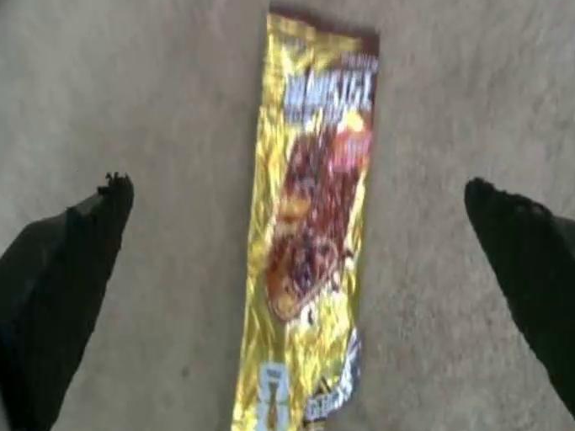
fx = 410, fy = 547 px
- estimated 3D distance, point (x=453, y=359) to point (x=130, y=75) (cm): 24.9
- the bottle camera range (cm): not in this picture
- wrapper position in the image: (x=313, y=226)
